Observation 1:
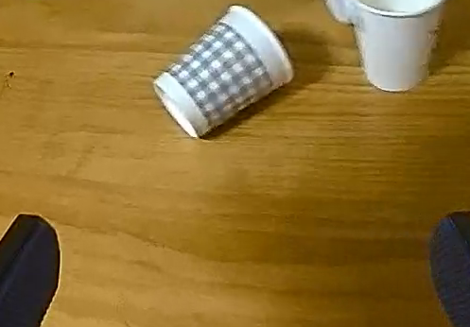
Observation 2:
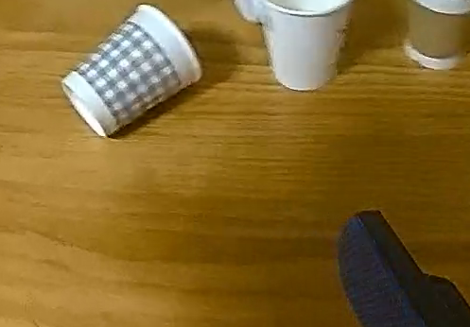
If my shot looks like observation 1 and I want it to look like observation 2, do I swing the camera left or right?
right
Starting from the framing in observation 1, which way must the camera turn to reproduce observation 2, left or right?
right
